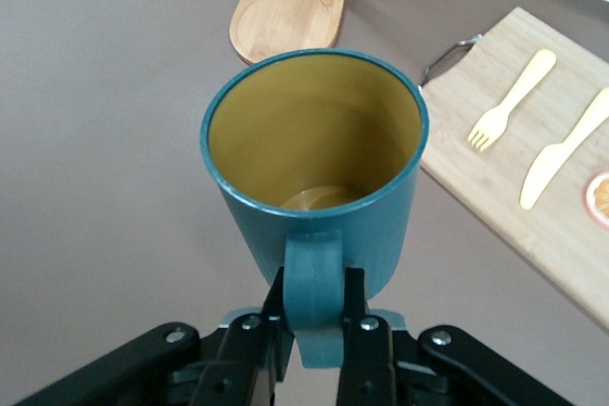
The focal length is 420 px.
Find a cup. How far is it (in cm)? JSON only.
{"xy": [315, 135], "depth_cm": 20.7}
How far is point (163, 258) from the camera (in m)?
0.414
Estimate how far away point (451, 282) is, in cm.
39.1
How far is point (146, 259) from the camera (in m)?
0.415
